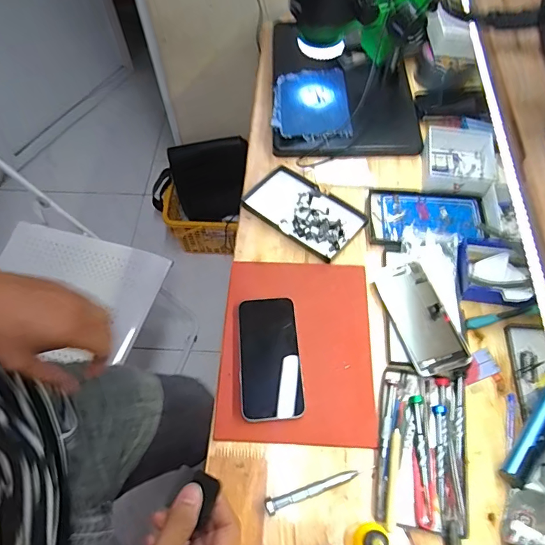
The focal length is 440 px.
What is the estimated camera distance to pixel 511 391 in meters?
0.549

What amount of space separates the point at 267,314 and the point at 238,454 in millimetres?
179

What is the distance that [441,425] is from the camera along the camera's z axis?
0.522m

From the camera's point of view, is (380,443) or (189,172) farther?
(189,172)

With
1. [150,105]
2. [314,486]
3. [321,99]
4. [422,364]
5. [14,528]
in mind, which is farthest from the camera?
[150,105]

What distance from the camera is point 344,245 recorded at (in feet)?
2.148

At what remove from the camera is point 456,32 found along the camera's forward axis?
756 millimetres

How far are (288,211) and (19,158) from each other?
151.2 cm

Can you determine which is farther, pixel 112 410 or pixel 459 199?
pixel 459 199

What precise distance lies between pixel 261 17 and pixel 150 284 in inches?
25.57

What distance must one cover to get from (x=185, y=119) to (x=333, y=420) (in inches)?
43.85

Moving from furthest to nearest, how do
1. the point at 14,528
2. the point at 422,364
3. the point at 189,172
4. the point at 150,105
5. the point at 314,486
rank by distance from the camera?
1. the point at 150,105
2. the point at 189,172
3. the point at 422,364
4. the point at 314,486
5. the point at 14,528

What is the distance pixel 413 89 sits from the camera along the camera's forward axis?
2.706 ft

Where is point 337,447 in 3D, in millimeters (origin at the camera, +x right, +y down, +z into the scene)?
(78, 207, 518)

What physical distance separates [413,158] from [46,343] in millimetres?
629

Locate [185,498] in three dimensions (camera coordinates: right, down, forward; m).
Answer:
(-0.069, 0.180, 0.348)

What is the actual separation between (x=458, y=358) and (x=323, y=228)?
10.38 inches

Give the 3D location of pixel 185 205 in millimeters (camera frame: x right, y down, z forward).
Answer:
(-273, -209, 1365)

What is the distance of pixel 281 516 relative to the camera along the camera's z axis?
1.605 ft

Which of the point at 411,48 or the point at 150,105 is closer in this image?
the point at 411,48

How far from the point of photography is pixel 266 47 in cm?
91.9

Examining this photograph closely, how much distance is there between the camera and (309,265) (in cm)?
64.1

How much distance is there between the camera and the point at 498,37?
409mm
